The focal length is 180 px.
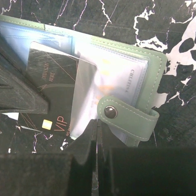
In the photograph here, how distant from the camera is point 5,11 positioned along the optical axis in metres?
0.175

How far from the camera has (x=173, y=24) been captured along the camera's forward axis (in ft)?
0.358

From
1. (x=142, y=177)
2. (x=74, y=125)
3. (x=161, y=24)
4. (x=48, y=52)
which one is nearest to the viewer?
(x=142, y=177)

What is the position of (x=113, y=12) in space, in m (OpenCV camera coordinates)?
(0.011, -0.061, 0.125)

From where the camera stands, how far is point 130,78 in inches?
5.06

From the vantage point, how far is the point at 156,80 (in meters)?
0.121

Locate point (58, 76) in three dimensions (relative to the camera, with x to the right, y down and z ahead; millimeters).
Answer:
(-33, -18, 148)

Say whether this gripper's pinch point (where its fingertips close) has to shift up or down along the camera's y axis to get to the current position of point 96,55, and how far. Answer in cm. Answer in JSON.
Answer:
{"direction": "up", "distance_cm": 5.3}

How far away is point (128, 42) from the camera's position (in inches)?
4.96

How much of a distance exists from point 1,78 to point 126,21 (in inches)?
4.08

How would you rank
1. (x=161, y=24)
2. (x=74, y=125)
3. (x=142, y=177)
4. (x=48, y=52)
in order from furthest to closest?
(x=74, y=125) > (x=48, y=52) > (x=161, y=24) > (x=142, y=177)

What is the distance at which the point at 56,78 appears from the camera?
0.149 metres

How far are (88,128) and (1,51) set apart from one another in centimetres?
9.3

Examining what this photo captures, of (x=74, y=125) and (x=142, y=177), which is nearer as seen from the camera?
(x=142, y=177)

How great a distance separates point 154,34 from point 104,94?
57mm

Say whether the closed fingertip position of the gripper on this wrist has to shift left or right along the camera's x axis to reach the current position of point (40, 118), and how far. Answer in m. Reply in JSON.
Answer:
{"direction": "left", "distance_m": 0.054}

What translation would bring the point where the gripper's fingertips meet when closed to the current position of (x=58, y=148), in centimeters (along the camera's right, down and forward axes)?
(-4.5, 3.7, 5.2)

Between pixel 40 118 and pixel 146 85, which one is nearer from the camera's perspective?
pixel 146 85

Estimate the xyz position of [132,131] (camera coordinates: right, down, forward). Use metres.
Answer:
(0.025, 0.024, 0.126)

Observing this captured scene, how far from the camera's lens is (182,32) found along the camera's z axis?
0.355 ft

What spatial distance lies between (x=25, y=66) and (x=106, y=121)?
0.086 m

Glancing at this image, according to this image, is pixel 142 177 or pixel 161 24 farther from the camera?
pixel 161 24

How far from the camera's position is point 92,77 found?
5.62 inches

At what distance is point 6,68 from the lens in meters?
0.133

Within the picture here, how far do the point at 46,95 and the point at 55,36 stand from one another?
5.0 cm

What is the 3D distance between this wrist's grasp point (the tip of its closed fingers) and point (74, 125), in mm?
28

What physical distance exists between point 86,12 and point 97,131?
3.50 inches
